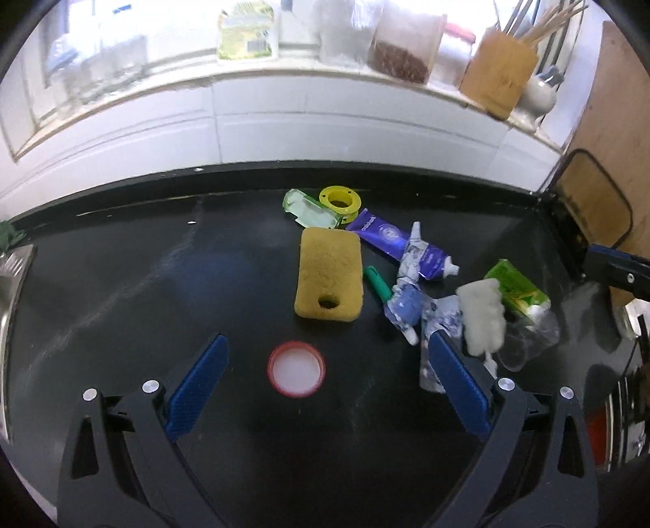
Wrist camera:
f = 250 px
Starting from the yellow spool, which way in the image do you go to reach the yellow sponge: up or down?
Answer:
down
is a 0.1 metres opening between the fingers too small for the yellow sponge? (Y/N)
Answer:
N.
